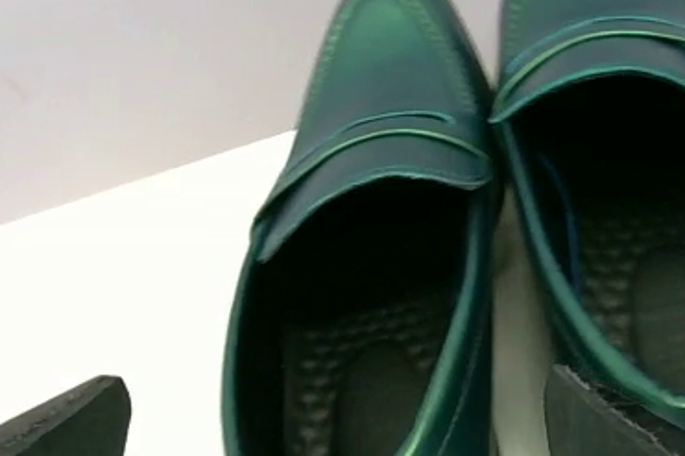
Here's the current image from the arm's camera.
the loafer at (671, 198) offset left or right of the jaws: 11.4 cm right
the loafer at (671, 198) depth along approach from the fingertips: 10.6 cm
